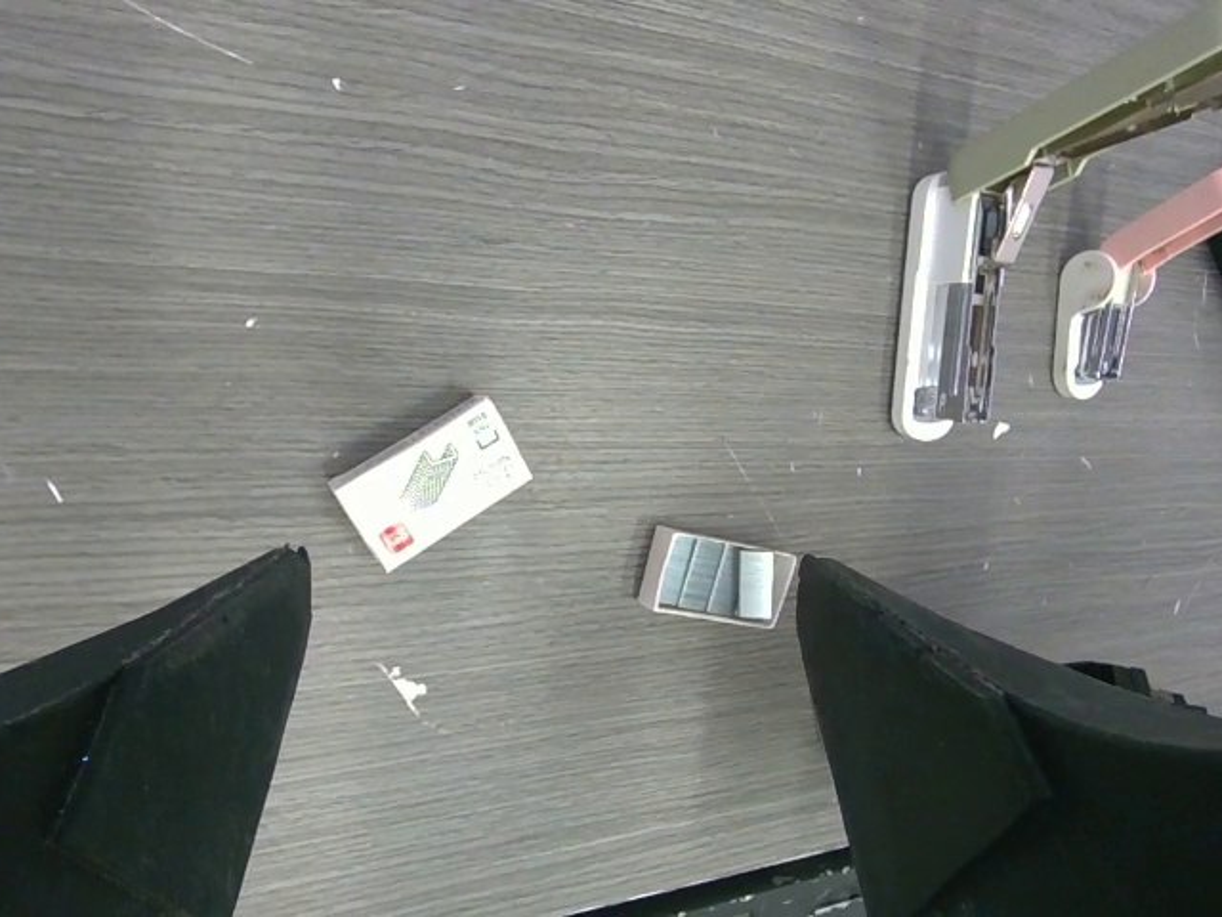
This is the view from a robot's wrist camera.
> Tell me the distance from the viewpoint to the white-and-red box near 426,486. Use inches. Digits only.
9.7
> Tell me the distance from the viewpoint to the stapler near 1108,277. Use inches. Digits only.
13.7
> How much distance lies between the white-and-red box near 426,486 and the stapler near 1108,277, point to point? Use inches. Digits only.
11.9
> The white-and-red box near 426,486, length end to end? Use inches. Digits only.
2.1
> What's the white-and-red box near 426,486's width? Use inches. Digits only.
1.2
